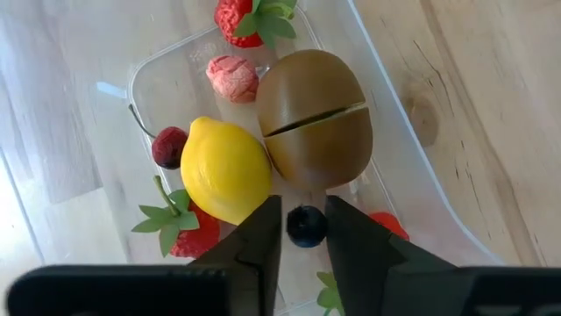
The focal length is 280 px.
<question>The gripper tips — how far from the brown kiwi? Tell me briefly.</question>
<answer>It's 3.8 cm.</answer>
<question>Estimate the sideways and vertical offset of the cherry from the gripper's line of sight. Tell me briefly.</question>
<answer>Move 7.1 cm to the left and 1.1 cm up.</answer>
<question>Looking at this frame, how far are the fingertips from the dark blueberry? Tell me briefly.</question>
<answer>About 1.4 cm from the dark blueberry.</answer>
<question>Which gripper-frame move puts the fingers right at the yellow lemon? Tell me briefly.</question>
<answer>3.5 cm to the left, 0.7 cm up and 2.2 cm forward.</answer>
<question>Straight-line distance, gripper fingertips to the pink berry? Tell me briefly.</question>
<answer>7.8 cm, roughly.</answer>
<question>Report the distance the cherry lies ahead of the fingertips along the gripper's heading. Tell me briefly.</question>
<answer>4.9 cm more.</answer>
